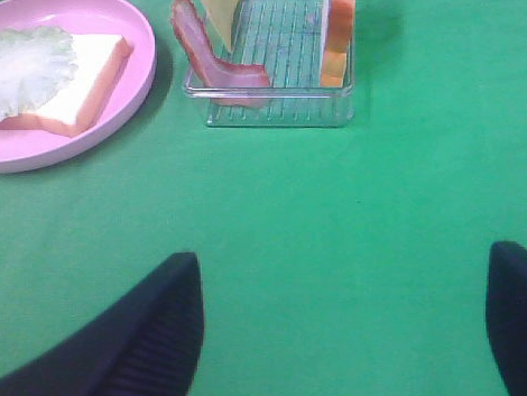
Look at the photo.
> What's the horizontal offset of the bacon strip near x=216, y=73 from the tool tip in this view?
Left 0.094 m
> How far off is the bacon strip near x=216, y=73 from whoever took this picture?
0.469 m
